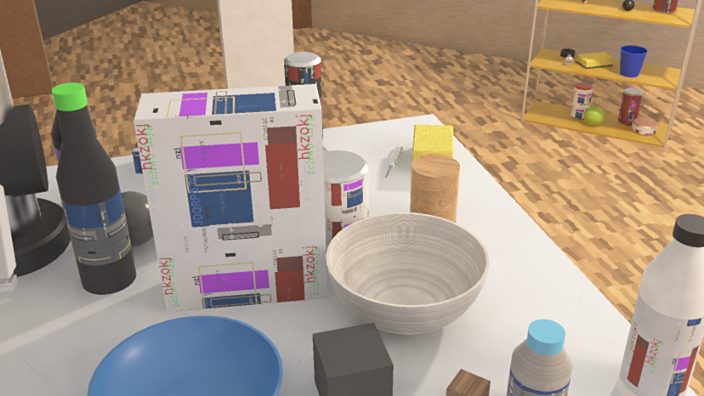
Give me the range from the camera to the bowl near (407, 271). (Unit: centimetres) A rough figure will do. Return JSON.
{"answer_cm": 85}
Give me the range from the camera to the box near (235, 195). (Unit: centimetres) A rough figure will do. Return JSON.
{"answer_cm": 75}
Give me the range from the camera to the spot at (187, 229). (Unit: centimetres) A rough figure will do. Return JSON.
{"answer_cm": 76}
